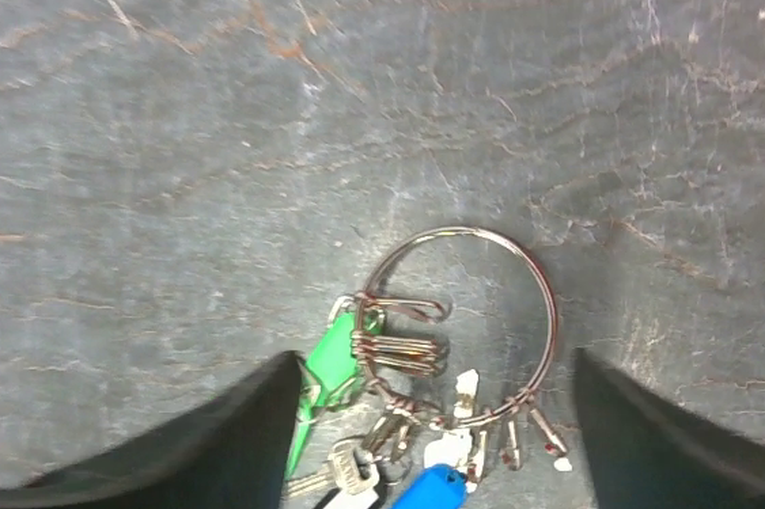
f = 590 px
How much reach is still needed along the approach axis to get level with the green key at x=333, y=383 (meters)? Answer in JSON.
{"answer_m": 0.055}
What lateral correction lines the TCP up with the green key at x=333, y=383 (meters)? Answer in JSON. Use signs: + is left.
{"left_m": 0.047}
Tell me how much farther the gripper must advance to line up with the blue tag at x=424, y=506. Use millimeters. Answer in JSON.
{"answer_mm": 10}
